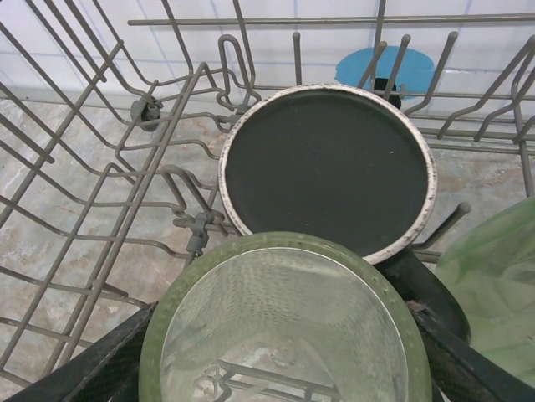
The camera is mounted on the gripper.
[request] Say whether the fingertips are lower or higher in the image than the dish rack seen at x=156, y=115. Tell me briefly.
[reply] In the image, the fingertips appear lower than the dish rack seen at x=156, y=115.
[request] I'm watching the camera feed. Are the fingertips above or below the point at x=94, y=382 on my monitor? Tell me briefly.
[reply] The fingertips appear above the point at x=94, y=382 in the image.
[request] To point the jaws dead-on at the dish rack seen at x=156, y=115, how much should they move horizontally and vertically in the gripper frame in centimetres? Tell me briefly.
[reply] Just 12 centimetres to the left and 1 centimetre up.
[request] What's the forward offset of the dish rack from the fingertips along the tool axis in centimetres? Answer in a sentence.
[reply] That'd be 26 centimetres.
